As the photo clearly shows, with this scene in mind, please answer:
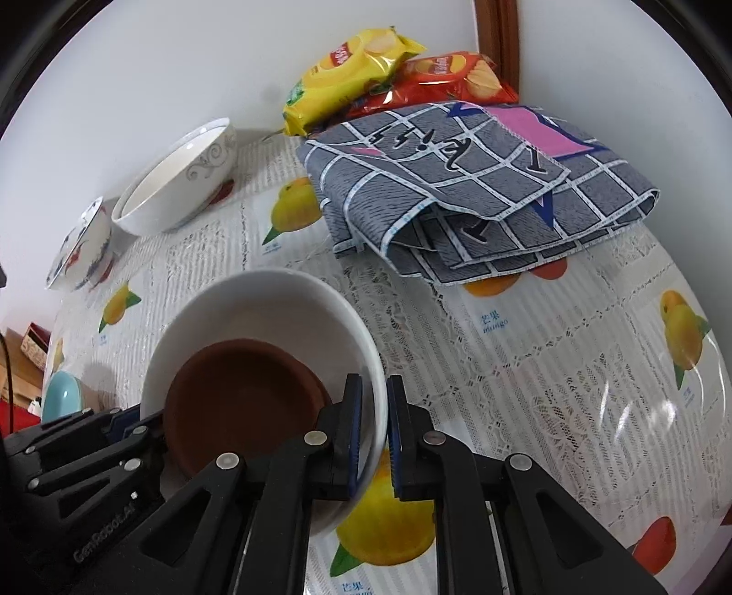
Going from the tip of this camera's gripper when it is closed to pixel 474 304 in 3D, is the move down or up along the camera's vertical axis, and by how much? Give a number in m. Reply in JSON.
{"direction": "up", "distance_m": 0.041}

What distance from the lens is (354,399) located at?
94 mm

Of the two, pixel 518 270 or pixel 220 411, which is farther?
pixel 518 270

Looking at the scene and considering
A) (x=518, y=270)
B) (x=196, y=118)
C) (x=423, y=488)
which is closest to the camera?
(x=423, y=488)

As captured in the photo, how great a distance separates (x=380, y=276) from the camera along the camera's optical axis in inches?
6.97

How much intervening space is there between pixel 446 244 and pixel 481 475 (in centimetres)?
12.0

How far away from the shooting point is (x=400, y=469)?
0.07m

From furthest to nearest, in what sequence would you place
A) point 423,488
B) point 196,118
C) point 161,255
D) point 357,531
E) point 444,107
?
point 196,118 → point 161,255 → point 444,107 → point 357,531 → point 423,488

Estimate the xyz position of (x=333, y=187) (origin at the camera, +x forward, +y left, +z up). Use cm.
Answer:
(15.2, 2.2, 7.2)

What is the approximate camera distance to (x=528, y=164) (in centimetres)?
17.0

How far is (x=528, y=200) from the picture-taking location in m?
0.15

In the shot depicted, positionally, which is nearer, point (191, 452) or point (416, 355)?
point (191, 452)

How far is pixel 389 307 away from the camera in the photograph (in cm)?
16.6

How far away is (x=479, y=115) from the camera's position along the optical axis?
0.19 m

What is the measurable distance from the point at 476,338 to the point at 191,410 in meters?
0.15

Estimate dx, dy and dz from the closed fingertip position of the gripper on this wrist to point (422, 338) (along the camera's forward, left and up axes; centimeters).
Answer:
(2.5, -2.7, 2.2)

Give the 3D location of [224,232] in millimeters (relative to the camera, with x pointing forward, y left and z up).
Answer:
(237, 142, 76)

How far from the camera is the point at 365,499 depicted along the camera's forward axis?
119 mm

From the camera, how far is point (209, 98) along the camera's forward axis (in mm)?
273

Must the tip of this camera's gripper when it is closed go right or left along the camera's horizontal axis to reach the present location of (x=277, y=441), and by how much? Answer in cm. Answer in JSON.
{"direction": "left", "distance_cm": 4.2}

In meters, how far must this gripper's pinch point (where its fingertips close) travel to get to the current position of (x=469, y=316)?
0.07

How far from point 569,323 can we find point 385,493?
0.460 ft

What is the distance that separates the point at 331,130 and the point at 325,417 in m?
0.23

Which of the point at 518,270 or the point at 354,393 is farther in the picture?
the point at 518,270

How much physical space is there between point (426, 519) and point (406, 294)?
4.96 inches

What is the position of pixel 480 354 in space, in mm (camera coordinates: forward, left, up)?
(144, -58, -23)

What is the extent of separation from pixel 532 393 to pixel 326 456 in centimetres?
11.2
